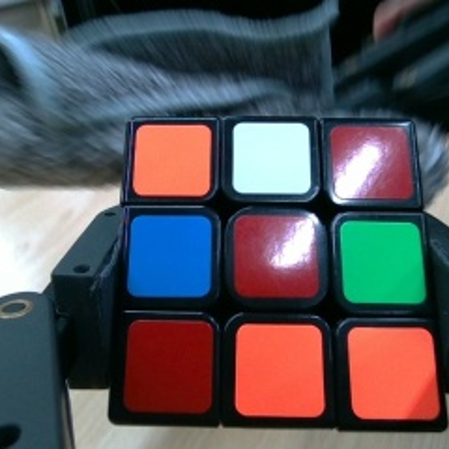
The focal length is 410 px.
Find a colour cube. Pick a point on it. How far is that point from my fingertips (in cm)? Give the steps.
Where the fingertips would meet: at (253, 251), depth ≈ 11.4 cm
Colour cube: at (275, 322), depth ≈ 7.6 cm
Ahead = object depth − fingertip depth = 7.6 − 11.4 = -3.8 cm
Right of the fingertips ≈ 0.1 cm
Down from the fingertips ≈ 1.1 cm
Distance = √(ahead² + right² + down²) = √((-3.8)² + 0.1² + 1.1²) = 4.0 cm
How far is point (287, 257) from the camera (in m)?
0.080
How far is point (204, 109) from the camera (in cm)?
13.6
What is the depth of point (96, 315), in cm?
7.0
